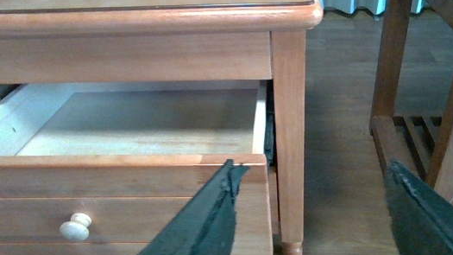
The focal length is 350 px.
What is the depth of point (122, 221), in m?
0.34
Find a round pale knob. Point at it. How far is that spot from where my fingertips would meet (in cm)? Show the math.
Where the fingertips would meet: pixel (303, 167), depth: about 10.0 cm
Round pale knob: pixel (73, 229), depth: about 31.6 cm
Ahead = object depth - fingertip depth = 31.6 - 10.0 = 21.6 cm
Right of the fingertips: about -19.6 cm
Down from the fingertips: about 10.6 cm
Straight-line distance = sqrt(ahead^2 + right^2 + down^2) = sqrt(21.6^2 + (-19.6)^2 + 10.6^2) = 31.0 cm
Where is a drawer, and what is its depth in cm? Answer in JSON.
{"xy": [169, 134], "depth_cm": 48.4}
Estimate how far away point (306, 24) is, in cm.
34.8
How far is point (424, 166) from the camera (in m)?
0.73
